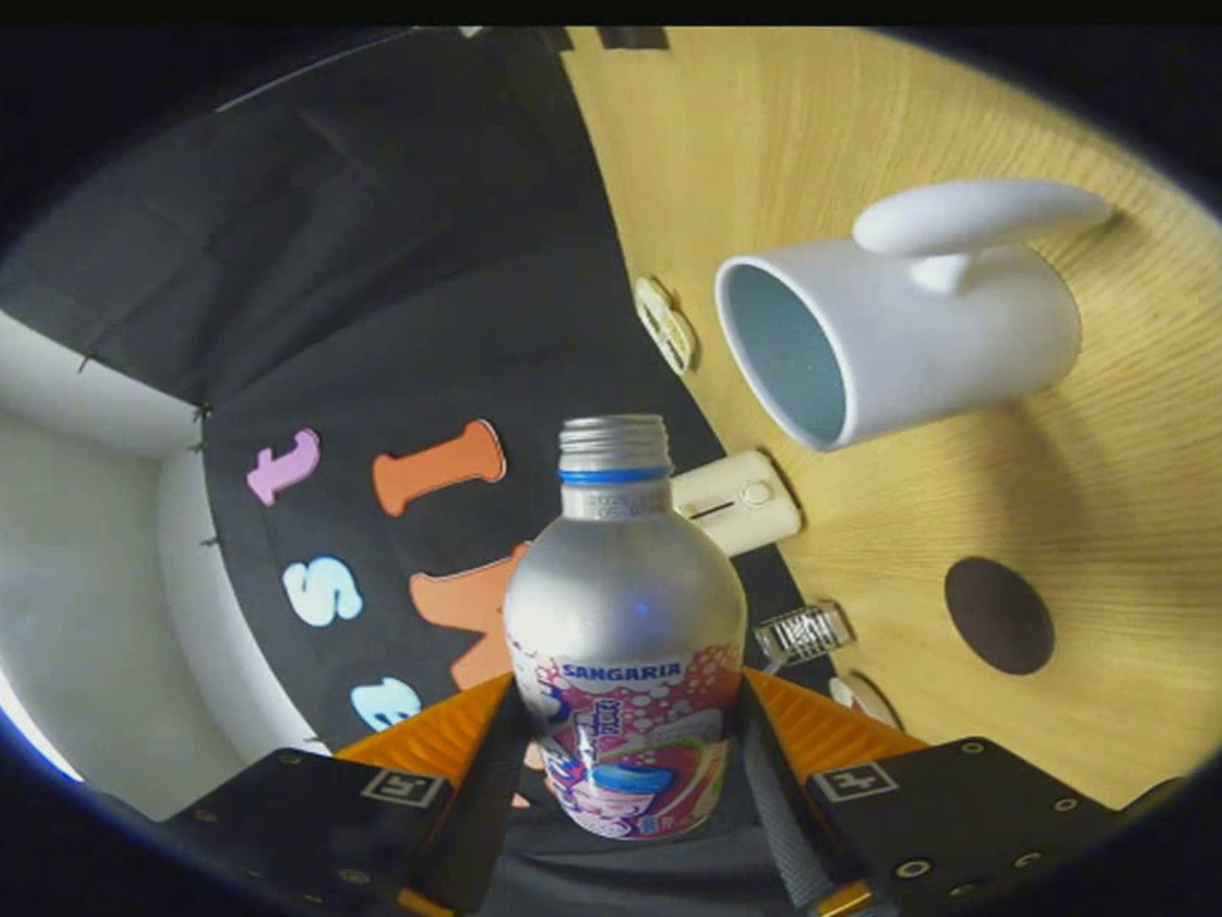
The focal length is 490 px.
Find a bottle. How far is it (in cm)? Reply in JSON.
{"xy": [625, 607], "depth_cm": 9.9}
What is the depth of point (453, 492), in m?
0.893
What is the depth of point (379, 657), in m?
0.925
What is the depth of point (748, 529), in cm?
48.2
